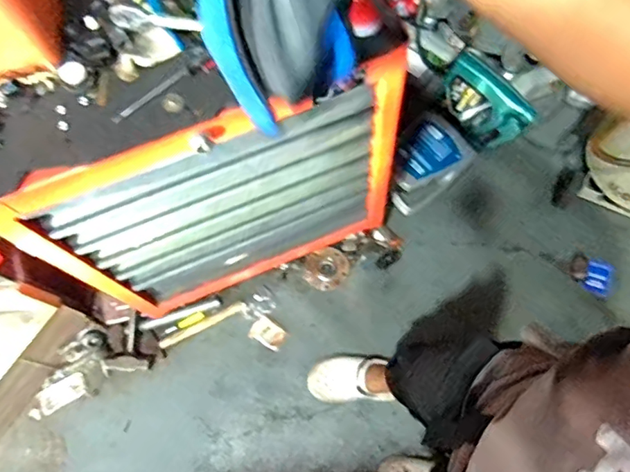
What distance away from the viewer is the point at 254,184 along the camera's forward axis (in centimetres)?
98.2

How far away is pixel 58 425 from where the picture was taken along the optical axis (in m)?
1.389

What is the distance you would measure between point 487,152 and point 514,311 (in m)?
0.515

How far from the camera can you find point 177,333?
149.5cm

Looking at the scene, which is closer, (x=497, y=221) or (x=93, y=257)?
(x=93, y=257)

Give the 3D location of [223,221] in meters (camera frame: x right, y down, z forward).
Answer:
(-0.189, -0.028, 1.079)

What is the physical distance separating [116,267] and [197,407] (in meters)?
0.571

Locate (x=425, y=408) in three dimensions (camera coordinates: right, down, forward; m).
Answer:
(0.182, 0.286, 0.818)

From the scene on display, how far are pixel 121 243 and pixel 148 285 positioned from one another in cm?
22.0

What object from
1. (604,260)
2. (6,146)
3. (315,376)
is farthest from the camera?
(604,260)

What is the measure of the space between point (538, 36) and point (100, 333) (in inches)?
54.06

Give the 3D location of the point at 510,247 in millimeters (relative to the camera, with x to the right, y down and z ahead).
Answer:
(616, 37, 1578)

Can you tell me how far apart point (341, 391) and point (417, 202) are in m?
0.639

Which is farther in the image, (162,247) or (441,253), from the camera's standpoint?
(441,253)

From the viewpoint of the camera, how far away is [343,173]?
3.677 ft

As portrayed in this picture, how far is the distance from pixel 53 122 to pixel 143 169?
0.127 meters

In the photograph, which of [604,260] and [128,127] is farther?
[604,260]

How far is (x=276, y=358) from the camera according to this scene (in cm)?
146.4

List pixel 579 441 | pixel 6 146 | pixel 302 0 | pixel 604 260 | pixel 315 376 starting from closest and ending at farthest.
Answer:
pixel 579 441, pixel 302 0, pixel 6 146, pixel 315 376, pixel 604 260

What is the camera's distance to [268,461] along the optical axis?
1358 mm

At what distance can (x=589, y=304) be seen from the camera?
4.859ft

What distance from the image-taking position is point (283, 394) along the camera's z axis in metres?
1.423

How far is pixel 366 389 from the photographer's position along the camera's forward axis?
1.307 metres
